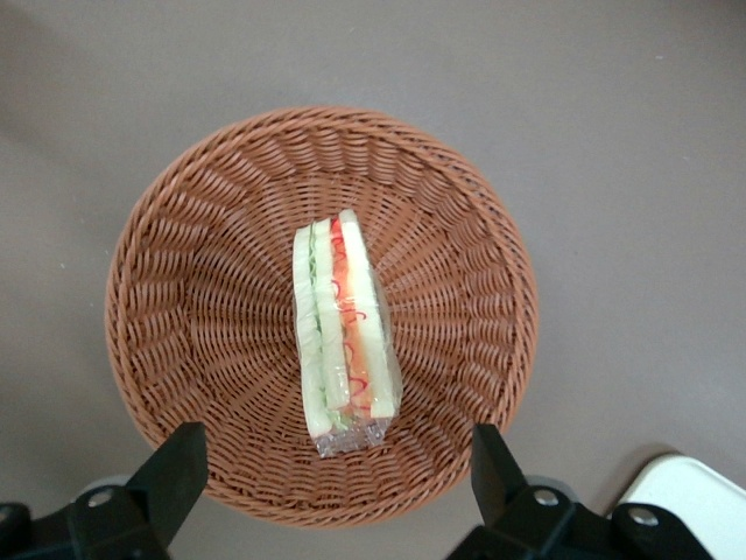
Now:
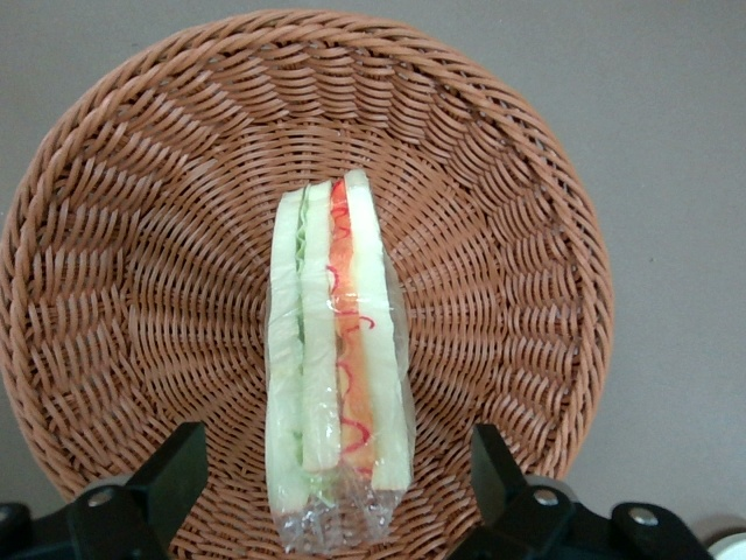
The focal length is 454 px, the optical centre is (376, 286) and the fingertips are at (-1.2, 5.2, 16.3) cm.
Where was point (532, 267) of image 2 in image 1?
[480, 267]
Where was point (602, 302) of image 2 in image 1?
[527, 289]
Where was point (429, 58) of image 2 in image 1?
[391, 132]
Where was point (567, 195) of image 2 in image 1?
[496, 216]
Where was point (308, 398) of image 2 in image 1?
[327, 365]
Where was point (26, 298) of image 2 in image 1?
[126, 318]
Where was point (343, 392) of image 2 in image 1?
[349, 360]
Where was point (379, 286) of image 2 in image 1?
[367, 291]
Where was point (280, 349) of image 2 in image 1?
[306, 337]
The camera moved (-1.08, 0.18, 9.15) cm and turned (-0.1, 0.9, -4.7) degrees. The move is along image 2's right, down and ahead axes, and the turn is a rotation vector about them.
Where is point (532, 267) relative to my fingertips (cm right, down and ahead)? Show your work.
Same point in image 1: (480, 267)
Lens distortion: small
With the camera's turn undone = (480, 267) rotated by (0.1, -0.9, 4.7) degrees = (474, 275)
Parallax in x = 474 - 532 = -58 px
Pixels from centre = 474 - 376 = 98 px
Depth = (focal length * move right - pixels from centre * move ahead) / parallax = (454 * (-1.08) - 98 * 9.15) / (-58) = (-490.32 - 896.7) / (-58) = -1387.02 / (-58) = 23.9 cm
Right of the camera = (x - centre x) * depth / focal length = (532 - 376) * 23.9 / 454 = 8.2 cm
Down from the camera = (y - centre y) * depth / focal length = (267 - 286) * 23.9 / 454 = -1.0 cm
From the fingertips = (right, down, depth) - fingertips = (8.2, -1.0, 23.9) - (-1.2, 5.2, 16.3) = (9.4, -6.2, 7.6) cm
Between the fingers? no
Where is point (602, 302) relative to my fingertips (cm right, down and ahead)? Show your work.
Same point in image 1: (527, 289)
Lens distortion: small
With the camera's turn undone = (527, 289) rotated by (0.1, -0.9, 4.7) degrees = (518, 300)
Parallax in x = 518 - 602 = -84 px
Pixels from centre = 518 - 376 = 142 px
Depth = (focal length * move right - pixels from centre * move ahead) / parallax = (454 * (-1.08) - 142 * 9.15) / (-84) = (-490.32 - 1299.3) / (-84) = -1789.62 / (-84) = 21.3 cm
Right of the camera = (x - centre x) * depth / focal length = (602 - 376) * 21.3 / 454 = 10.6 cm
Down from the camera = (y - centre y) * depth / focal length = (302 - 286) * 21.3 / 454 = 0.8 cm
From the fingertips = (right, down, depth) - fingertips = (10.6, 0.8, 21.3) - (-1.2, 5.2, 16.3) = (11.8, -4.4, 5.0) cm
Between the fingers? no
